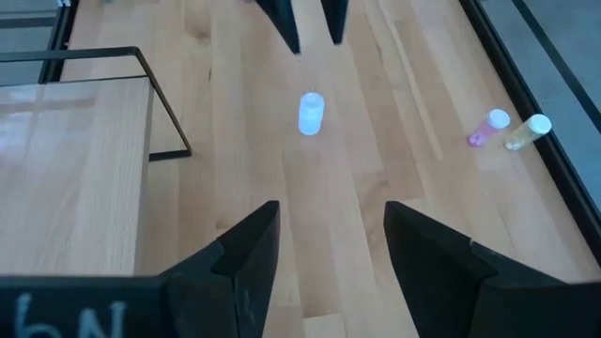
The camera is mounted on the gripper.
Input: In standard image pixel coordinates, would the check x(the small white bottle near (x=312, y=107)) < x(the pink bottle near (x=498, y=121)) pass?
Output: yes
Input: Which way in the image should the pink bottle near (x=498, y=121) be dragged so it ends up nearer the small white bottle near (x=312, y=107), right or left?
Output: left
